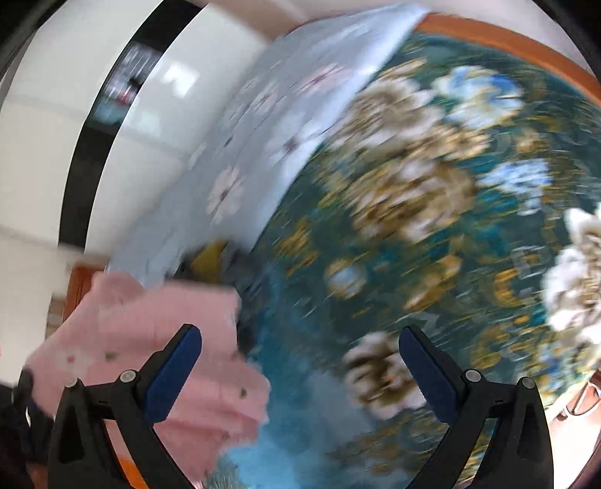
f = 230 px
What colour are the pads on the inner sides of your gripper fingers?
dark blue

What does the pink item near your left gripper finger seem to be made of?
It seems to be made of soft fabric.

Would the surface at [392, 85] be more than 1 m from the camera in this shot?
Nope.

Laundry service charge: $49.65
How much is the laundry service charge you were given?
The laundry service charge is $49.65.

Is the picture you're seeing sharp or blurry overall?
somewhat blurry

